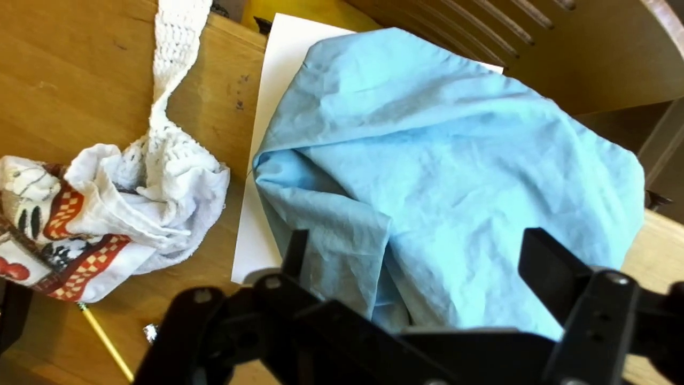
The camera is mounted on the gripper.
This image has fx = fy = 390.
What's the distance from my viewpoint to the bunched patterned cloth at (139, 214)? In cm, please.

34.0

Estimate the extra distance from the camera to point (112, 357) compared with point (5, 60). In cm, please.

7.6

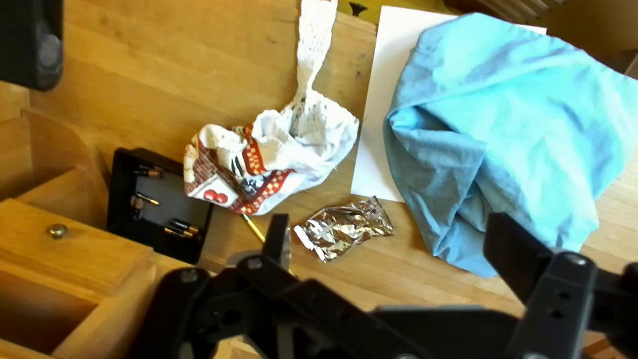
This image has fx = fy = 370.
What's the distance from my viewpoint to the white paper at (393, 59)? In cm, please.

49.8

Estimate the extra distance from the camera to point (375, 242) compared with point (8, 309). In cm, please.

16.9

